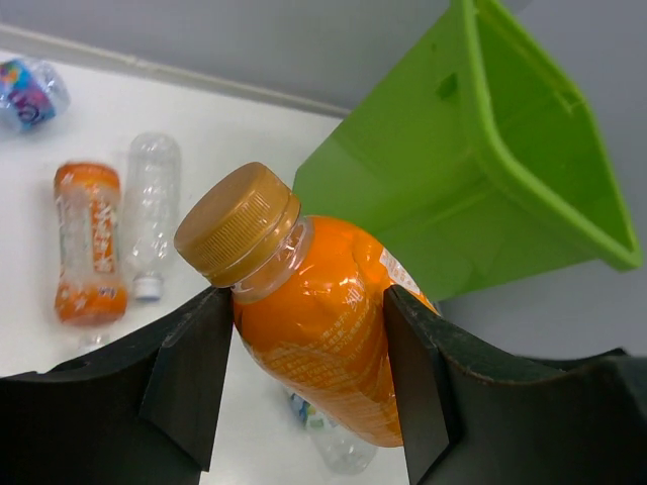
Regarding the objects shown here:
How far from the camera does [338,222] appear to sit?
147 mm

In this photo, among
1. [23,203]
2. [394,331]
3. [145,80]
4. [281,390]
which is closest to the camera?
[394,331]

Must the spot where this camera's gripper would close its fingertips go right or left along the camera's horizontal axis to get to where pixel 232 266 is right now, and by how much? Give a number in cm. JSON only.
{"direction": "left", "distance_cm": 2.3}

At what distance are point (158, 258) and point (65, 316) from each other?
108 millimetres

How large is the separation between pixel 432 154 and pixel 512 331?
496 mm

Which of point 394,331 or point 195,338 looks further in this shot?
point 394,331

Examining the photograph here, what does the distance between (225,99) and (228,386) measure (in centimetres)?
45.8

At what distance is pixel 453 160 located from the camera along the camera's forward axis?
0.354m

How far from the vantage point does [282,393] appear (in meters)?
0.538

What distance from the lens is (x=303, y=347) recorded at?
0.410ft

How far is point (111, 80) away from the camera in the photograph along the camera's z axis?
54.7 cm

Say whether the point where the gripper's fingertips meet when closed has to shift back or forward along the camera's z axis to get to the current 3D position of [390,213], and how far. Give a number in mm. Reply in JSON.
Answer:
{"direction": "forward", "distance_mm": 281}

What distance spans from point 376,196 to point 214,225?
34.7 cm

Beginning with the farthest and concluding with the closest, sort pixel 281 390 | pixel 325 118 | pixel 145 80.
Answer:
pixel 325 118 → pixel 145 80 → pixel 281 390

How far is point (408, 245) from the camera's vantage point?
18.26 inches

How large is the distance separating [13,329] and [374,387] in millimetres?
414

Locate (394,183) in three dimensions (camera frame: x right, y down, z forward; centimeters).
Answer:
(7.3, -6.9, 42.3)

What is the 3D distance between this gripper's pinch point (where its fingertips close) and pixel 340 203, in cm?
37.2

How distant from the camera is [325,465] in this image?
0.538 m

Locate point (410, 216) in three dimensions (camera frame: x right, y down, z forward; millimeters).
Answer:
(89, -33, 419)

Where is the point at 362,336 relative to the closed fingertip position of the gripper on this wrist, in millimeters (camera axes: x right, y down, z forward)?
(18, 13, -21)

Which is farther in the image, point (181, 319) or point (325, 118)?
point (325, 118)

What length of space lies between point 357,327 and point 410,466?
4.2cm

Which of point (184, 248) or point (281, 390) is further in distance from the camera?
point (281, 390)

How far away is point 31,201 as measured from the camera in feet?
1.434

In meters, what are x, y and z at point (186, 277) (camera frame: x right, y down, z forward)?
(-0.182, 0.038, 0.514)

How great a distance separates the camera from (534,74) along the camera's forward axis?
0.538 meters
